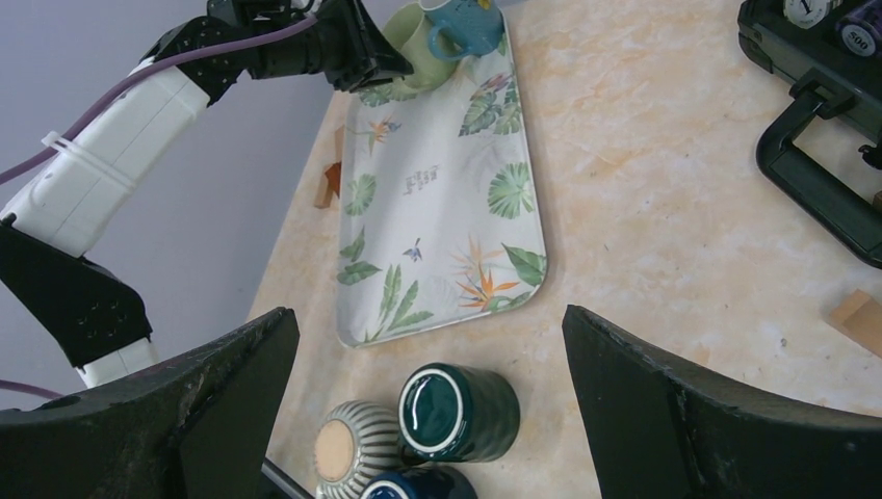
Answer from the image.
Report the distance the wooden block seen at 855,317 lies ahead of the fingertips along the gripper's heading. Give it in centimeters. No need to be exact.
Along the gripper's pointing direction, the wooden block seen at 855,317 lies ahead of the fingertips by 7 cm.

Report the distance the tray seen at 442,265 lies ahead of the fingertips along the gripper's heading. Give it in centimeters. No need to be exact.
Along the gripper's pointing direction, the tray seen at 442,265 lies ahead of the fingertips by 26 cm.

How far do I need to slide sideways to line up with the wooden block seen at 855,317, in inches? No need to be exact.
To be in line with the wooden block seen at 855,317, the fingertips should slide 11 in right.

